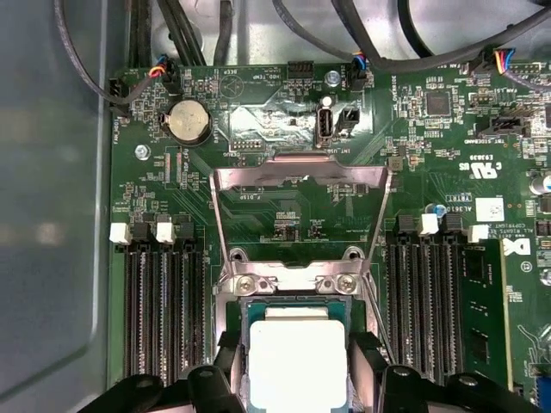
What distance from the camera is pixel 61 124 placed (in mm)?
135

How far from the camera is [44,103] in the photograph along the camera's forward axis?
4.92 inches

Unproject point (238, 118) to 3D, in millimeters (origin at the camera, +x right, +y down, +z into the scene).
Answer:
(-18, -46, 169)

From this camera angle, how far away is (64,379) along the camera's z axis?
0.134 metres

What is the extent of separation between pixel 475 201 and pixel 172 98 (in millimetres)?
158

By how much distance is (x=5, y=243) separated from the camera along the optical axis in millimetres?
106

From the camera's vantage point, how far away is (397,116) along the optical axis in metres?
0.167

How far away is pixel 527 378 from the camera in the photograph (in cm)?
15.7

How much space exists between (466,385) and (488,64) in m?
0.141

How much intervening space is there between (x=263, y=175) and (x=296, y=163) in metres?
0.017

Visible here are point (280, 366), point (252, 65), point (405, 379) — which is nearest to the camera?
point (405, 379)

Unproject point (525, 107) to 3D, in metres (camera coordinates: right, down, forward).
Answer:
(0.124, -0.051, 0.166)

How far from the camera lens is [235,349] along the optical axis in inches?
4.97

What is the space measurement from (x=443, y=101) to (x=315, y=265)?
0.103 meters

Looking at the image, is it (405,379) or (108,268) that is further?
(108,268)

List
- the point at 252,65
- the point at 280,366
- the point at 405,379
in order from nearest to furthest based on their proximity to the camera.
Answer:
the point at 405,379
the point at 280,366
the point at 252,65

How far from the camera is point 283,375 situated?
0.478ft

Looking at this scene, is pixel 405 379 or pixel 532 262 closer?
pixel 405 379

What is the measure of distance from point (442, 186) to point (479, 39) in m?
0.089

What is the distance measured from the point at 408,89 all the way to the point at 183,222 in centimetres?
12.9

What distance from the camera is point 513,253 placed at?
16.1cm

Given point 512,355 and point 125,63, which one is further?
point 125,63

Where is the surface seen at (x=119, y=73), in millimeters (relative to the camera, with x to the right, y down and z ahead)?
(-79, -70, 171)
